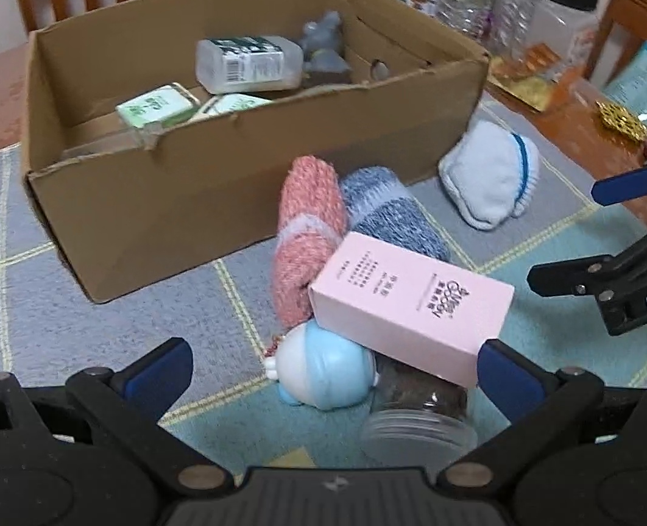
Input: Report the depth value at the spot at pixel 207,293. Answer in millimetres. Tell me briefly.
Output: 268 mm, roughly.
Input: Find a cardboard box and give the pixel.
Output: 195,191
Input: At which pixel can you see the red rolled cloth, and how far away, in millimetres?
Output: 307,227, 219 mm
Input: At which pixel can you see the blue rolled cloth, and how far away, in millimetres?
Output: 390,209, 255 mm
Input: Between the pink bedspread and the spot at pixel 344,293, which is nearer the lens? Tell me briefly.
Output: I can't spot any pink bedspread.
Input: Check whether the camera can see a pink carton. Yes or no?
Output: Yes
